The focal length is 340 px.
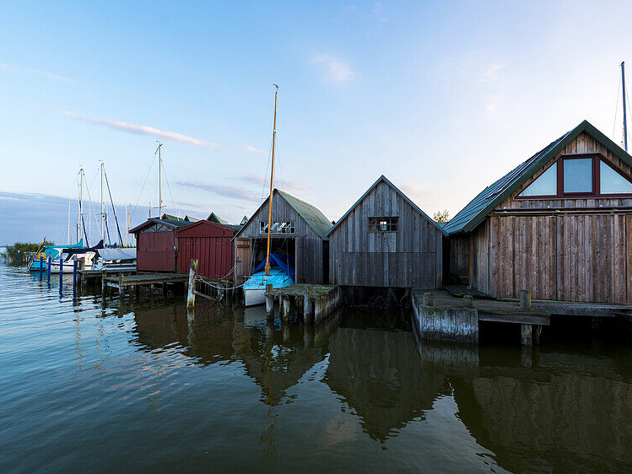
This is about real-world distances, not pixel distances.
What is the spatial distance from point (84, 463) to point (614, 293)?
61.1 ft

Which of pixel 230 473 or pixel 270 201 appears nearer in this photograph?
pixel 230 473

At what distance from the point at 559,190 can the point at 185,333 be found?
58.7 feet

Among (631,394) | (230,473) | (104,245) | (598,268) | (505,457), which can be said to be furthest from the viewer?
(104,245)

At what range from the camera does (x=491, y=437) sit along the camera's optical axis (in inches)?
300

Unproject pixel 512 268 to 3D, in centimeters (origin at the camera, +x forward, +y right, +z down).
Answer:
(1580, 831, 142)

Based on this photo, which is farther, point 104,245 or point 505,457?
point 104,245

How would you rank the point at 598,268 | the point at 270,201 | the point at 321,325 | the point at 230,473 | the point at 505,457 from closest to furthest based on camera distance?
1. the point at 230,473
2. the point at 505,457
3. the point at 598,268
4. the point at 321,325
5. the point at 270,201

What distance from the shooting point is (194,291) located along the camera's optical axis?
2412 cm

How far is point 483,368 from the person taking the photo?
39.3 feet

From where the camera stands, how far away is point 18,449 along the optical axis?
594 centimetres

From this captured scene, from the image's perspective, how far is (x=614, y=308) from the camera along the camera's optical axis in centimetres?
1411

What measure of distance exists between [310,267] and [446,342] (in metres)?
12.1

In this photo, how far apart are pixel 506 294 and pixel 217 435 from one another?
13.5 meters

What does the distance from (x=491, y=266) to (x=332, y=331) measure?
7873 millimetres

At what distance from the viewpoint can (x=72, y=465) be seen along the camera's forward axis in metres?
5.62

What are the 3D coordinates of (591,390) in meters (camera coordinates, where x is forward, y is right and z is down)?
(10.25, 7.45, 4.28)

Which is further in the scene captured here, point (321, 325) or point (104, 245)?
point (104, 245)

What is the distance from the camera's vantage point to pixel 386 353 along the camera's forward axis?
1375cm

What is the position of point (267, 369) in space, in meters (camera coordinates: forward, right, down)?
(11.51, -1.77, 4.59)

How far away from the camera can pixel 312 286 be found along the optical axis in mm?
22684

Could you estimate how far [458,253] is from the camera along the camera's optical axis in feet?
76.2

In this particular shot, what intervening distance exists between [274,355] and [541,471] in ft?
28.8
